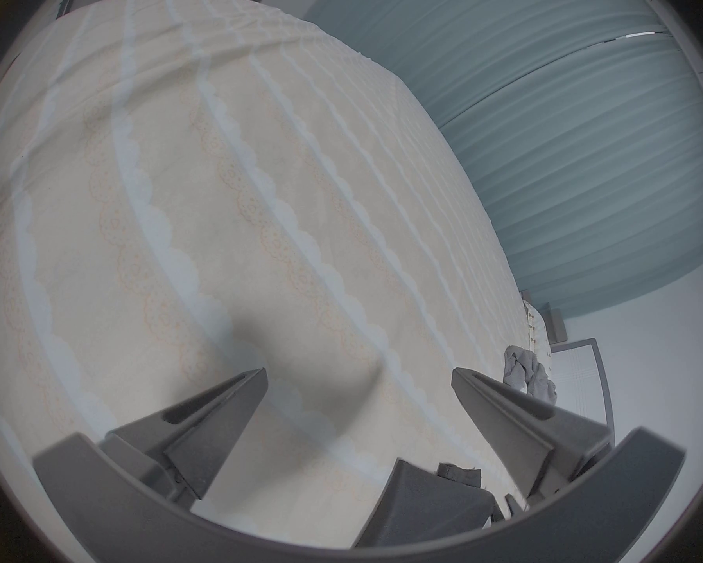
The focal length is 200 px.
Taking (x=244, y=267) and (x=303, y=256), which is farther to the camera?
(x=303, y=256)

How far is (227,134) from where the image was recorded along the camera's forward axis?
117 mm

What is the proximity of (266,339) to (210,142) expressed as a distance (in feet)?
0.456

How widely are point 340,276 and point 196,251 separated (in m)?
0.097

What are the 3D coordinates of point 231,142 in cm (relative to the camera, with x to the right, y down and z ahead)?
(-8.9, -10.1, 11.8)

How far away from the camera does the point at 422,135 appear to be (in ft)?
1.620

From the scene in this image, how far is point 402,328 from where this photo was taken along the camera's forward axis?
0.184 metres

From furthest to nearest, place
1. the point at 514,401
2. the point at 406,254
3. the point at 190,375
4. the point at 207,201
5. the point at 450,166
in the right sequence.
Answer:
the point at 450,166, the point at 406,254, the point at 207,201, the point at 190,375, the point at 514,401

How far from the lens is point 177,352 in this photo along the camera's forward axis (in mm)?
76

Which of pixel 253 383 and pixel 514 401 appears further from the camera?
pixel 253 383

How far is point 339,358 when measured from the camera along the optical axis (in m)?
0.133

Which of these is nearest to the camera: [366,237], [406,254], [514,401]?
[514,401]

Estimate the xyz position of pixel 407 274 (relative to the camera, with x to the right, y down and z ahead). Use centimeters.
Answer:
(5.9, -0.7, 21.2)

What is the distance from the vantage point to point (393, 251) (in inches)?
8.19

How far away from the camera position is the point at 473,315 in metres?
0.317

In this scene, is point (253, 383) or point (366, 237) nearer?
point (253, 383)

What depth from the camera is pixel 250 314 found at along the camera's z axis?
10.5 centimetres

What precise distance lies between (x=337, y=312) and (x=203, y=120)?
0.177m

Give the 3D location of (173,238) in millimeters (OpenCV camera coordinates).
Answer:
(-94, -22, 85)

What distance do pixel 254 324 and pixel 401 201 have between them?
0.761 feet

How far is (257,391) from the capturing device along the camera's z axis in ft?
0.275

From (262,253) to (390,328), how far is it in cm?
11.9

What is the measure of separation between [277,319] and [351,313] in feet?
0.186
